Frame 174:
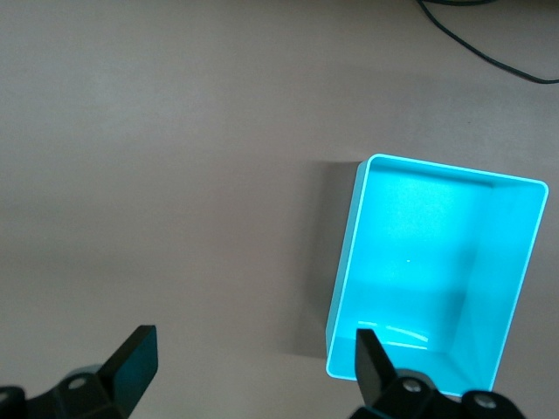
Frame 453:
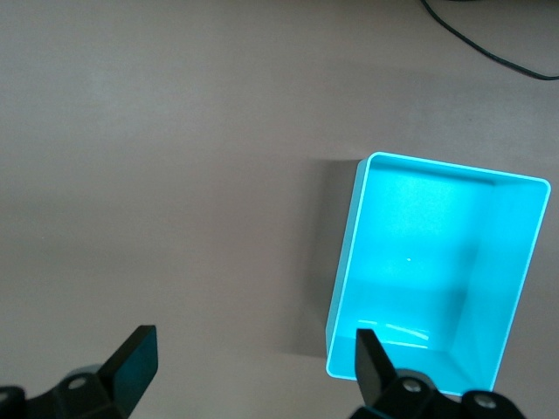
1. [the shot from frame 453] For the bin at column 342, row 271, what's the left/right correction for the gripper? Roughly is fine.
10 cm right
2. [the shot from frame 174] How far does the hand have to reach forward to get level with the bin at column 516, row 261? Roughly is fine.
~29 cm
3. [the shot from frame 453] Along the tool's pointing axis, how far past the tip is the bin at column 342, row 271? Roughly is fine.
~28 cm
